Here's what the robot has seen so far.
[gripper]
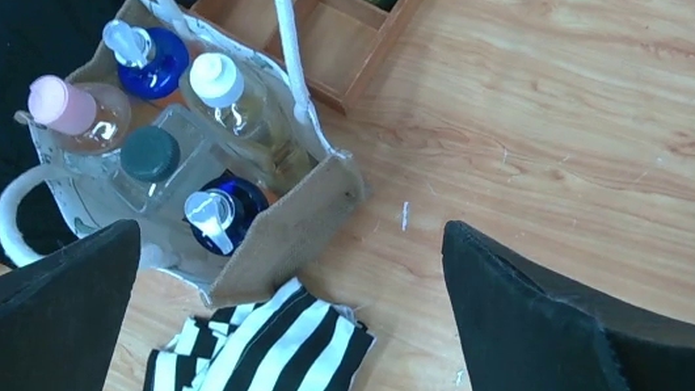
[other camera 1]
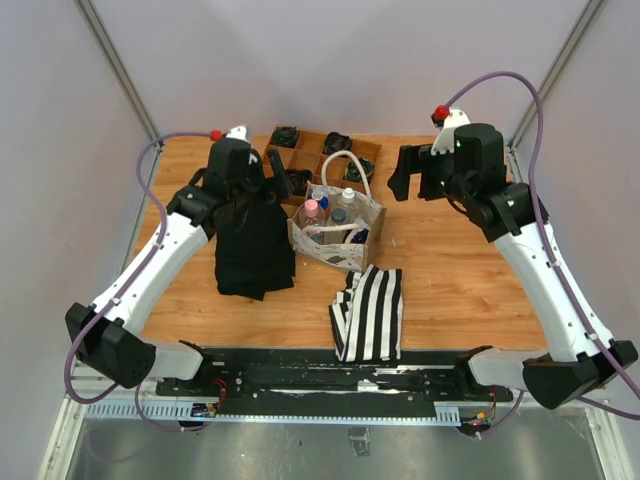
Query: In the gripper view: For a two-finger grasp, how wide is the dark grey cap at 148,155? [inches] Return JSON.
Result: {"result_in": 1.5}
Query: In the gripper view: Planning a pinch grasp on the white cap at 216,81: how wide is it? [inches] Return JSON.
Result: {"result_in": 1.2}
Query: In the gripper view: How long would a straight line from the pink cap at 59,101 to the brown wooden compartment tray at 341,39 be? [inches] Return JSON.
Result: {"result_in": 11.0}
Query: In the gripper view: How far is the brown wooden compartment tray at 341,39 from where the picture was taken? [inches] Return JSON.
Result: {"result_in": 19.7}
